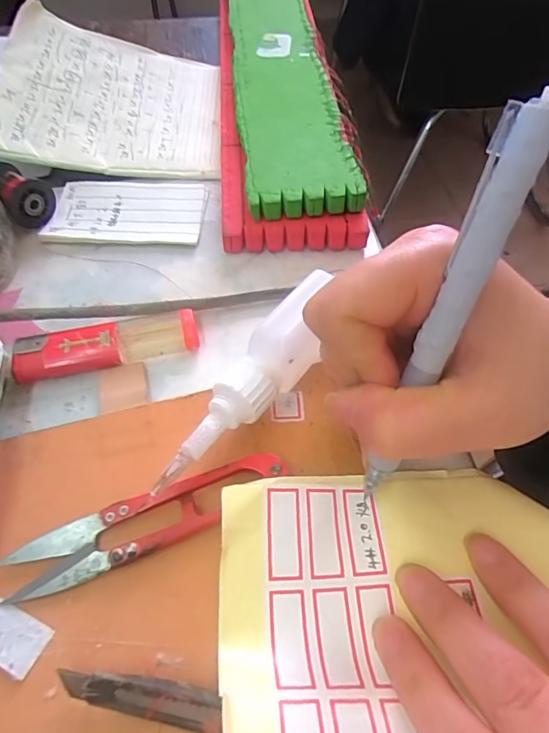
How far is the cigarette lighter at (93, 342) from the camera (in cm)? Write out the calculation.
Edges: (10, 363), (198, 328)
Physical span ~ 8.8 cm
Apparent span = sqrt((198 - 10)**2 + (363 - 328)**2) = 191 px
Focal length ~ 470 px
Distance from the camera = focal length * physical span / apparent span = 470 * 8.8 / 191 = 21.7 cm
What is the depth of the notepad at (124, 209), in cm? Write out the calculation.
Edges: (54, 212), (205, 214)
Physical span ~ 8.9 cm
Apparent span = sqrt((205 - 54)**2 + (214 - 212)**2) = 151 px
Distance from the camera = focal length * physical span / apparent span = 470 * 8.9 / 151 = 27.7 cm
